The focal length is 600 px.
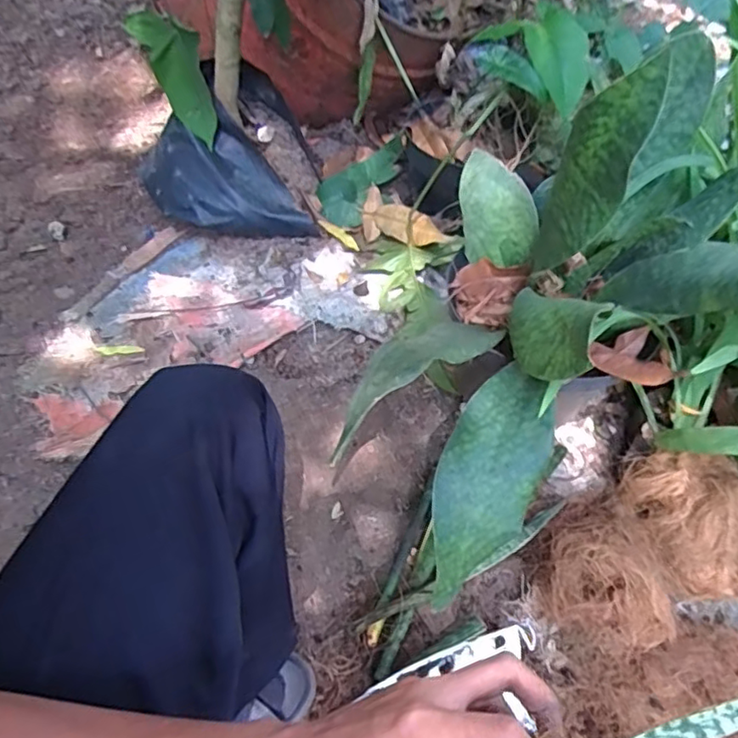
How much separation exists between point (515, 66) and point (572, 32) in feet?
0.422

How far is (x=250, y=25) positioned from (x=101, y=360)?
2.056ft

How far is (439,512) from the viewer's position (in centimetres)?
58.5

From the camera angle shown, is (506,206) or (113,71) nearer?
(506,206)

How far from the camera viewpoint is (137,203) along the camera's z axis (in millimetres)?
1110

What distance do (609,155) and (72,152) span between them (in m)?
1.074

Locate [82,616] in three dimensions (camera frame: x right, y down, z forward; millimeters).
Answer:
(-182, 158, 385)

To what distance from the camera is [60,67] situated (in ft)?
4.353

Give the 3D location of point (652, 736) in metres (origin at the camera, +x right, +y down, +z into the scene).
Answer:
(0.136, 0.176, 0.285)

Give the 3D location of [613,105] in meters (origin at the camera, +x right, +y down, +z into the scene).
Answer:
(0.193, -0.207, 0.471)

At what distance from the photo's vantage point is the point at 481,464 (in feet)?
1.965

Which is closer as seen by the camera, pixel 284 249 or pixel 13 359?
pixel 13 359

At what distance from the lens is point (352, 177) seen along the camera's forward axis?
1.079m

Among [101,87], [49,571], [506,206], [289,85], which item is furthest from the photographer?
[101,87]

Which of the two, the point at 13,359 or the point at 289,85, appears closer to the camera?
the point at 13,359

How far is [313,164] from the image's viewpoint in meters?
1.111

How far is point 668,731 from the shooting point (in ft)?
0.925

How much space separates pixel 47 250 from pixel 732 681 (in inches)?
45.13

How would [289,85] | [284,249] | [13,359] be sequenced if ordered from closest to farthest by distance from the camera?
[13,359] < [284,249] < [289,85]

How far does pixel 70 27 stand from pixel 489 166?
1.206 meters

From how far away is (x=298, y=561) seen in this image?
2.483ft

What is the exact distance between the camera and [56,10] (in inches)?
56.25

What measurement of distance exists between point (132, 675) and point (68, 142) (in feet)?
3.775
